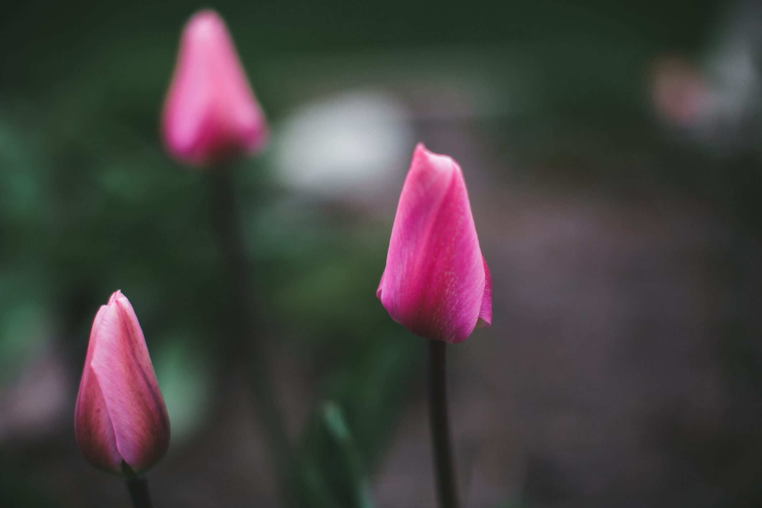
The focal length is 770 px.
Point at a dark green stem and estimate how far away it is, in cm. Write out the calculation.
Pixel: (246, 314)
Edge pixels: (216, 168), (280, 472)
Size in pixels = √((280 - 216)² + (472 - 168)²) = 311 px
Actual size ≈ 12.5 cm
Distance = focal length × actual size / size in pixels = 770 × 12.5 / 311 = 30.9 cm
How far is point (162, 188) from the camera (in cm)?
42.3
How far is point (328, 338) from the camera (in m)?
0.406
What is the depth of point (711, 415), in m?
0.348
